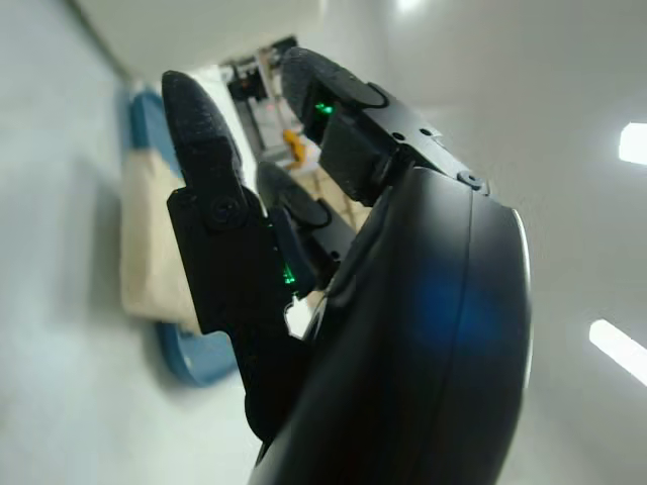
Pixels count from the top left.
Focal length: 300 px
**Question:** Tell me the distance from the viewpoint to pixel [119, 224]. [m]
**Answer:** 0.20 metres

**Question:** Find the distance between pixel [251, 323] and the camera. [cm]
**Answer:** 7 centimetres

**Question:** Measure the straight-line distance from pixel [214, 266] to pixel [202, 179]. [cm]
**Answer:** 2 centimetres

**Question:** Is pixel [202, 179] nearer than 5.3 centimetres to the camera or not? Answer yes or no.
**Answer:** No

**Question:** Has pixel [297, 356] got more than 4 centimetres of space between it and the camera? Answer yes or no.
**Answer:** Yes

